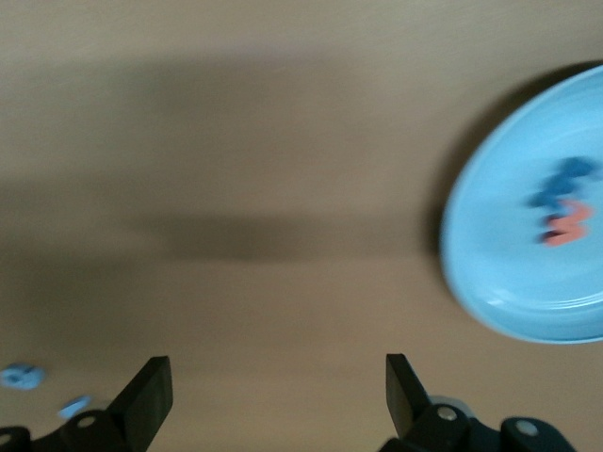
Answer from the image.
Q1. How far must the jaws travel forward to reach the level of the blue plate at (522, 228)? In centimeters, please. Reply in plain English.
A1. Counting only the direction the gripper points, the blue plate at (522, 228) is ahead of the jaw tips by 9.5 cm.

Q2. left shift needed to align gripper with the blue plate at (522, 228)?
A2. no

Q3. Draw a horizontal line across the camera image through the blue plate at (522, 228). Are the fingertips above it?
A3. No.

